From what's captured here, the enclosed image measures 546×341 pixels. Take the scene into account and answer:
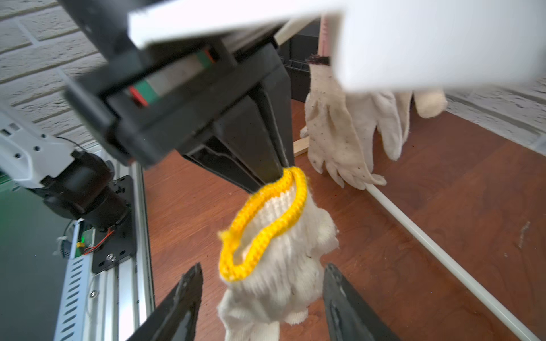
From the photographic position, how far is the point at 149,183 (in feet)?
1.462

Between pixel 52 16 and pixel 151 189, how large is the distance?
41.1cm

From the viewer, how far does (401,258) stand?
276 mm

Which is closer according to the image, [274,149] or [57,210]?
[274,149]

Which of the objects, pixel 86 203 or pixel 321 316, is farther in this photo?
pixel 86 203

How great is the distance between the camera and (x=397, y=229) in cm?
30.1

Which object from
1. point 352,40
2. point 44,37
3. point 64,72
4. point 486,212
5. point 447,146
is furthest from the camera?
point 64,72

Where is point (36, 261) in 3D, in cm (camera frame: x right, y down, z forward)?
(-42.0, 16.4, 35.4)

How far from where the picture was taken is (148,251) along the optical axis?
34.3 centimetres

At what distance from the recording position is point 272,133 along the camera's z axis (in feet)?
0.320

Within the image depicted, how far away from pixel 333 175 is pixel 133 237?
1.259ft

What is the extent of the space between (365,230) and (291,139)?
0.275 m

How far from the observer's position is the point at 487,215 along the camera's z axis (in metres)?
0.296

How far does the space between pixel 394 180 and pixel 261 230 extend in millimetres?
359

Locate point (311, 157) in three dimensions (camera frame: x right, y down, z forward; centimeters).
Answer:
(9.1, -1.8, 36.4)

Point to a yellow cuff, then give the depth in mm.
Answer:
(266,235), 88 mm

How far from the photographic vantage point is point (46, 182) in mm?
288

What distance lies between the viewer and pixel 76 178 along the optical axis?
30.9 centimetres
